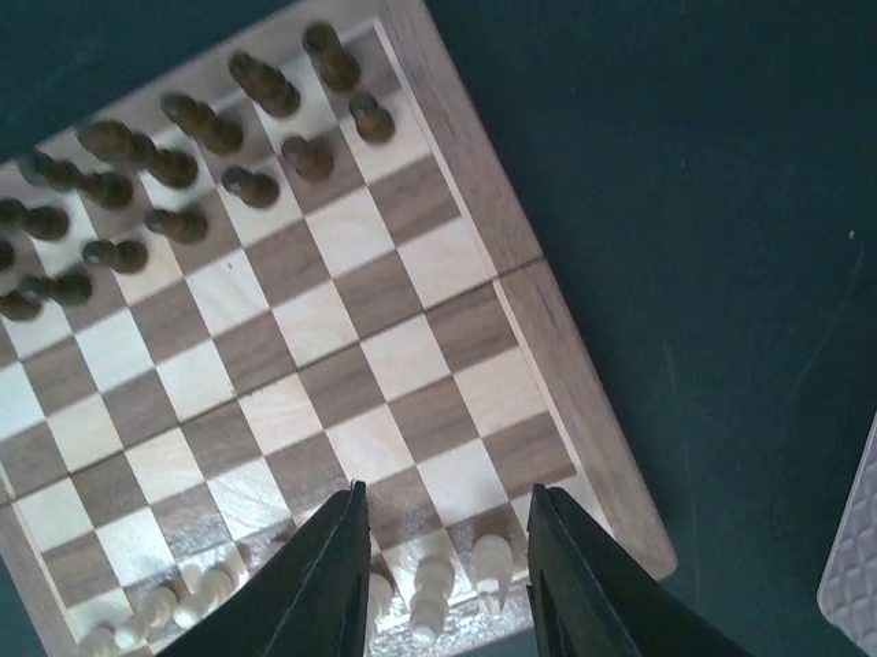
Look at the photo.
Left of the end effector or right of it, where's the board seen at (x=370, y=329)?

That's left.

How far must the jaws travel forward to reach the level of the board seen at (x=370, y=329)? No need to be exact.

Close to 5 in.

